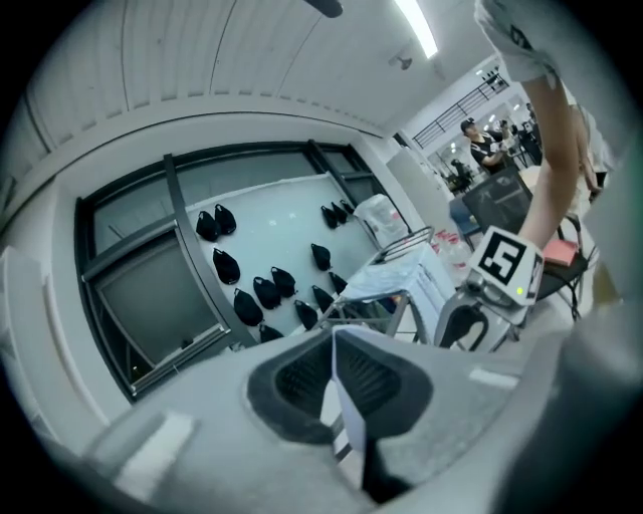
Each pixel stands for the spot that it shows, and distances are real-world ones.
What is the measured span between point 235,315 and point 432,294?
994 millimetres

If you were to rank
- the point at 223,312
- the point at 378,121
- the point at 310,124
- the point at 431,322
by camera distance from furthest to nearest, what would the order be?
the point at 378,121, the point at 310,124, the point at 223,312, the point at 431,322

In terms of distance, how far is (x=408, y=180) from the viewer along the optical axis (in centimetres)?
208.5

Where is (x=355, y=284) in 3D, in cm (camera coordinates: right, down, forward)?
(15.4, 18.0, 86.5)

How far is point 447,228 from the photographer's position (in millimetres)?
2008

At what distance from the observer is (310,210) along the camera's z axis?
1.49 meters

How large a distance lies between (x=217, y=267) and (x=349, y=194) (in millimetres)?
1577

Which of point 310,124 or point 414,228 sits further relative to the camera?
point 414,228

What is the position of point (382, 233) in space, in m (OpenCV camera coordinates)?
(0.435, -0.166, 1.191)

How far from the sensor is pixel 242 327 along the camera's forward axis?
0.77m

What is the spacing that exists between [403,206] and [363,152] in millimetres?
1180

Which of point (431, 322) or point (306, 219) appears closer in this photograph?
point (431, 322)

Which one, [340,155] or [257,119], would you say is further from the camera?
[340,155]

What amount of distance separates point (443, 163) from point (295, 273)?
22.890ft

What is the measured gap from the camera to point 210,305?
736mm

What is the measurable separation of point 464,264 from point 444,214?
991 mm

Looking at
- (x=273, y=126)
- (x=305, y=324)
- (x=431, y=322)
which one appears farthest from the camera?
(x=273, y=126)

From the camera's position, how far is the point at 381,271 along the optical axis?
78.0 centimetres

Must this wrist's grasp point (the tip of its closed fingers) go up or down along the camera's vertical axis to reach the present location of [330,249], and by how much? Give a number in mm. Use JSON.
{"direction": "up", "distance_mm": 94}

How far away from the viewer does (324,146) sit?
205.0cm

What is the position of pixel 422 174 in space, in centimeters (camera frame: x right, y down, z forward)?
(138.6, -118.1, 189.2)

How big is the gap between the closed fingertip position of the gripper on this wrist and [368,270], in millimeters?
835

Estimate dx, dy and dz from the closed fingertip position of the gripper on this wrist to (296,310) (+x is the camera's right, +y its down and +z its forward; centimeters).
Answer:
(-24.3, 36.9, 96.0)

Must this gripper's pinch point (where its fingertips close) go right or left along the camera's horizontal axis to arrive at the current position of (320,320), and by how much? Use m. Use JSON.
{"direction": "left", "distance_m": 0.046}

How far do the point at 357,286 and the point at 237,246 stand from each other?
88.1 centimetres

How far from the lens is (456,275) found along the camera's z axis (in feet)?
4.70

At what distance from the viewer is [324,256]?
4.109ft
